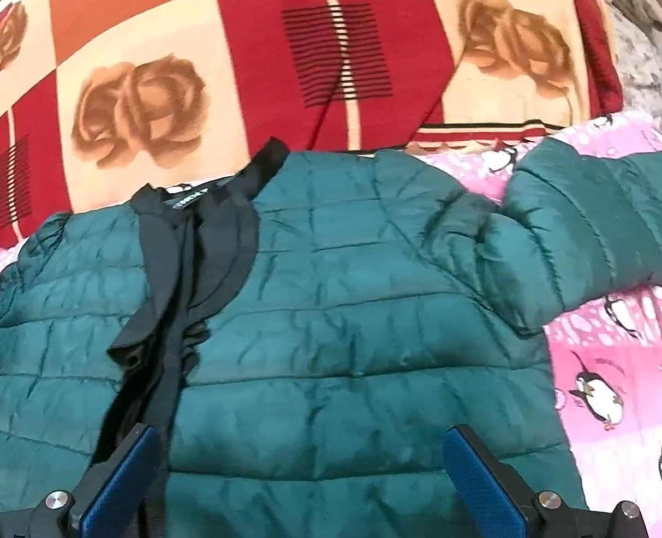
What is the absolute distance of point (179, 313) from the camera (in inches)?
7.28

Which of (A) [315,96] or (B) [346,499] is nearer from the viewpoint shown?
(B) [346,499]

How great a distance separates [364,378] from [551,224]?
0.141 m

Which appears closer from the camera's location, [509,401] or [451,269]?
[509,401]

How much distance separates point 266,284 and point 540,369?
17.1cm

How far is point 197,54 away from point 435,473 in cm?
45.0

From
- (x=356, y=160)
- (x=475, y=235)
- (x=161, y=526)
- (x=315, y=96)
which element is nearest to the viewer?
(x=161, y=526)

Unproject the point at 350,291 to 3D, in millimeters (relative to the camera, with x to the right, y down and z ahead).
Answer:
(12, 13, 201)

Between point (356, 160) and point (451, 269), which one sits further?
point (356, 160)

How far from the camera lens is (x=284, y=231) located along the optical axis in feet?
0.815

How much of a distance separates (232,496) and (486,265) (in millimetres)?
176

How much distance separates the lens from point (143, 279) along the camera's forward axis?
0.216 metres

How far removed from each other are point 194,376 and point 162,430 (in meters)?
0.034

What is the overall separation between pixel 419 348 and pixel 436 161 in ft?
0.842

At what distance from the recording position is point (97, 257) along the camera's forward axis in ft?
0.780

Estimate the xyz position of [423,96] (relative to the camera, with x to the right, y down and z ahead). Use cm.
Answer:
(11.1, -20.7, 35.1)

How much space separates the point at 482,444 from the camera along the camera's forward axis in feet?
0.285

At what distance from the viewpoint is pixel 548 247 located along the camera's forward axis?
161mm

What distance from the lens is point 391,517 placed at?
0.105 m

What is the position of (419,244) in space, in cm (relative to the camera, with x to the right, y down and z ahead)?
(6.1, -1.8, 22.7)

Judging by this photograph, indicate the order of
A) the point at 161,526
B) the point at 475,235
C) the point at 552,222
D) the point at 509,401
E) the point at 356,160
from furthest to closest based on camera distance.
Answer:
1. the point at 356,160
2. the point at 475,235
3. the point at 552,222
4. the point at 509,401
5. the point at 161,526

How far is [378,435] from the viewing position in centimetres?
13.2

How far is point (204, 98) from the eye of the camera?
0.340 meters
